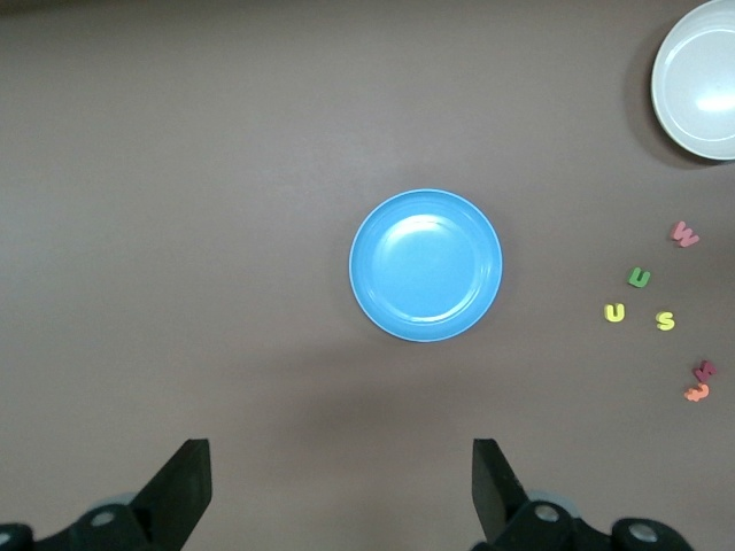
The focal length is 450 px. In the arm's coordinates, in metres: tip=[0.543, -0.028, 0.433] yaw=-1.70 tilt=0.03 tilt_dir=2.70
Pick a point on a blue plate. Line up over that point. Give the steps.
Blue plate: pixel (425, 264)
Going straight down, the gripper lands at: (366, 289)
Offset right in the picture: about 0.079 m
Offset up in the picture: about 0.030 m
Picture right, in the arm's axes = (cos(yaw), sin(yaw)) = (cos(-1.70), sin(-1.70)) = (-0.129, -0.992)
Picture up, in the arm's axes = (-sin(yaw), cos(yaw)) = (0.992, -0.129)
Move = offset right * picture right + offset up * picture up = 0.079 * (-0.129, -0.992) + 0.030 * (0.992, -0.129) = (0.020, -0.082) m
New position = tip + move = (0.543, -0.028) + (0.020, -0.082) = (0.563, -0.110) m
Length of the move = sqrt(0.020^2 + (-0.082)^2) = 0.084 m
Lined up before the move (within 0.02 m)? 0.084 >= 0.02, so no
